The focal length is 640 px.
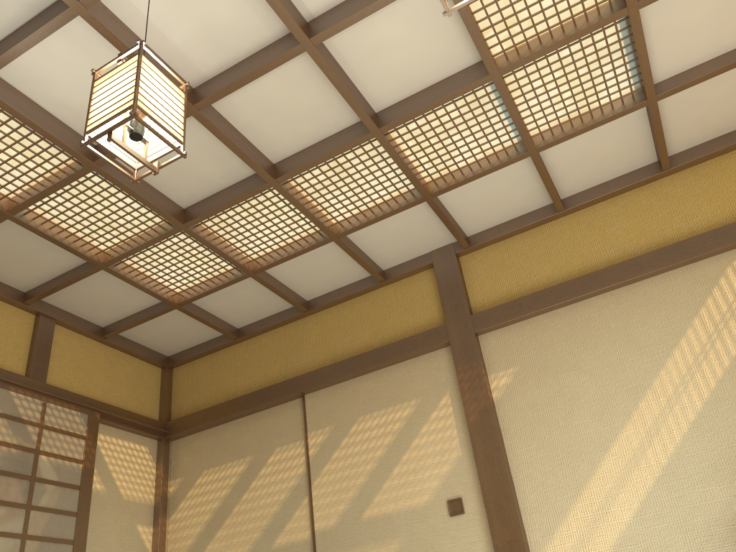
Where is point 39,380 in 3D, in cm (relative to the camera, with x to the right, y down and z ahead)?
(-235, 75, 456)

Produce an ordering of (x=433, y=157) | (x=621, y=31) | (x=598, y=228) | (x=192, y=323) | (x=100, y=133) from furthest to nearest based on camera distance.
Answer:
1. (x=192, y=323)
2. (x=598, y=228)
3. (x=433, y=157)
4. (x=621, y=31)
5. (x=100, y=133)

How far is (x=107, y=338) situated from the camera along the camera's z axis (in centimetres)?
525

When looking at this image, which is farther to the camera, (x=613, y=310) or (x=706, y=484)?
(x=613, y=310)

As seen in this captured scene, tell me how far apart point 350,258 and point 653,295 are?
2117mm

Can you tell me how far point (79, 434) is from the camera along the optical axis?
15.2 ft

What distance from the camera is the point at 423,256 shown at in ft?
16.1

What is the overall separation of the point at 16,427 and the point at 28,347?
0.65 m

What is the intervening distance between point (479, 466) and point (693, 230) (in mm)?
2024

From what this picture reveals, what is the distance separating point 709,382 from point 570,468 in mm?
934

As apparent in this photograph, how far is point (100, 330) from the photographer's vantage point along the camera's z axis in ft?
17.1

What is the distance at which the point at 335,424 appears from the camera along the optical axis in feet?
15.6

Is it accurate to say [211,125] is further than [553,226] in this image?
No

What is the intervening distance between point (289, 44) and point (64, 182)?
5.20ft

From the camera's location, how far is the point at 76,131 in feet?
11.6

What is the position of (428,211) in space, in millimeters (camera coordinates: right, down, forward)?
(421, -451, 4470)

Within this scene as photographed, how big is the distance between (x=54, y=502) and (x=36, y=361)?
0.99m

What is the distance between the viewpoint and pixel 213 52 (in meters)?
3.20

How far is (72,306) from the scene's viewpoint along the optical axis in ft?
16.2

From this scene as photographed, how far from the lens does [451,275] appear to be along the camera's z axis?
4710 mm

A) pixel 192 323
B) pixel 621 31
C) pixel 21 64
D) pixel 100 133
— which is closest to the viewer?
pixel 100 133

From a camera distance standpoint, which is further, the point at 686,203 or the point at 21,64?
the point at 686,203

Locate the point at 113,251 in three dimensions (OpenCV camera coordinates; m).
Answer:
(-1.73, -0.17, 4.33)
